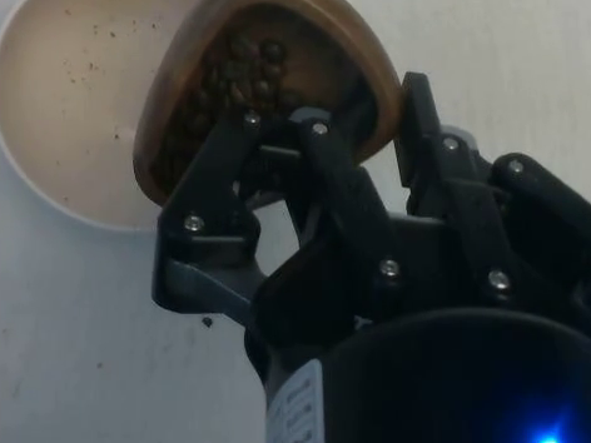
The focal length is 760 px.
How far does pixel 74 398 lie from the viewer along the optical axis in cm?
43.8

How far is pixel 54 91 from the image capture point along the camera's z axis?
0.36 m

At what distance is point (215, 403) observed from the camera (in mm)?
452

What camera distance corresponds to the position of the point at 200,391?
1.467 ft

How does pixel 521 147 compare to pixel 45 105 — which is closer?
pixel 45 105

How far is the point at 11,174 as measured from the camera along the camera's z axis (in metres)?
0.39

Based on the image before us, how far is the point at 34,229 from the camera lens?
0.40 metres

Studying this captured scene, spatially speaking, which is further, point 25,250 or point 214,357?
point 214,357

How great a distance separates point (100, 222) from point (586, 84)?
0.26 m

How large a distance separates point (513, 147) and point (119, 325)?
23.7 cm

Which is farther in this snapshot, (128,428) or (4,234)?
(128,428)

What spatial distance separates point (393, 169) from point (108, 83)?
154mm

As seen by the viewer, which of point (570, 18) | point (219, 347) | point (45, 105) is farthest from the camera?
point (219, 347)

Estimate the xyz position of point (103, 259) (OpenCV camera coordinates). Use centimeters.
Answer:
(-10.3, 2.1, 40.9)

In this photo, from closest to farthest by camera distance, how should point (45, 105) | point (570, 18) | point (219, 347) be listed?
1. point (45, 105)
2. point (570, 18)
3. point (219, 347)

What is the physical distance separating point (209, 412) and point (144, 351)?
0.186 ft

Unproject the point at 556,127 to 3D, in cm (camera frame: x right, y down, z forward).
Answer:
(13.9, -5.1, 41.1)

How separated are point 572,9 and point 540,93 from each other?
0.04m

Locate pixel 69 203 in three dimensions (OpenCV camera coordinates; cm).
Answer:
(-10.1, -0.8, 34.0)

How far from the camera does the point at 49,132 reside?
0.36m

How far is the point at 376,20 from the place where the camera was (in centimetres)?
37.7

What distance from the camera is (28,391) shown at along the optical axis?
1.418ft

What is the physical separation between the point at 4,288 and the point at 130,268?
0.220ft
